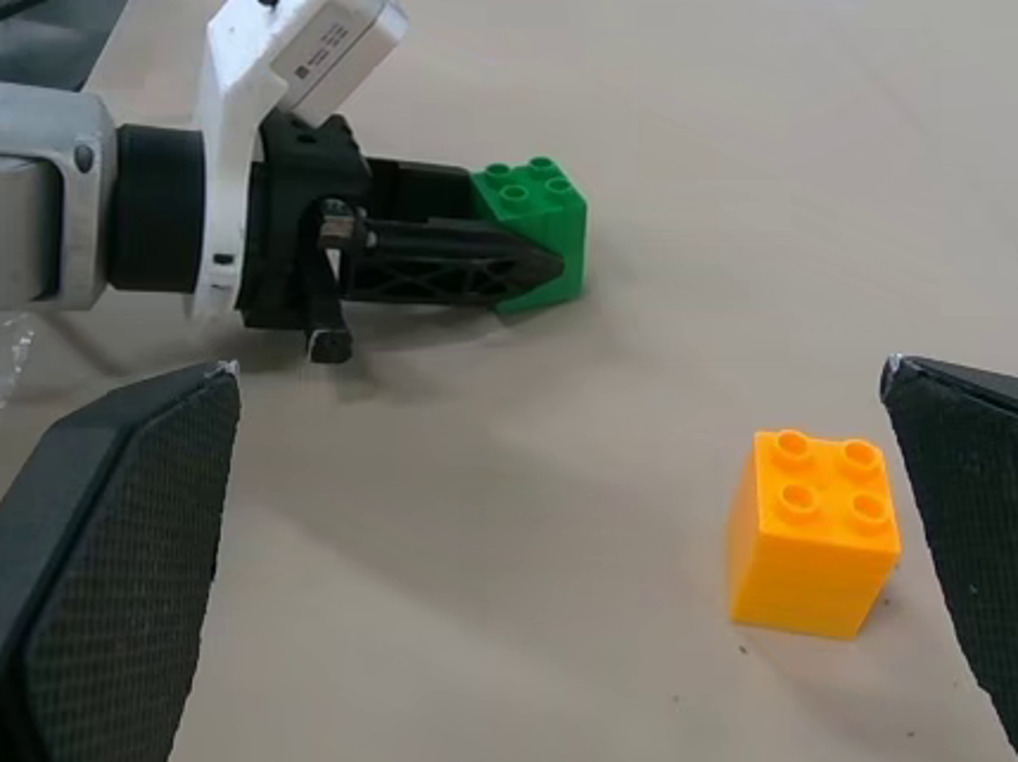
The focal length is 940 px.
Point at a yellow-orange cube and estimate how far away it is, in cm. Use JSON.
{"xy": [815, 544], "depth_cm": 20.0}
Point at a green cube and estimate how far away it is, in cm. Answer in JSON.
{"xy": [530, 198], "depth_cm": 29.1}
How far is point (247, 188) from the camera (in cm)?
24.2
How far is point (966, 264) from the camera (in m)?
0.34
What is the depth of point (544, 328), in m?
0.30
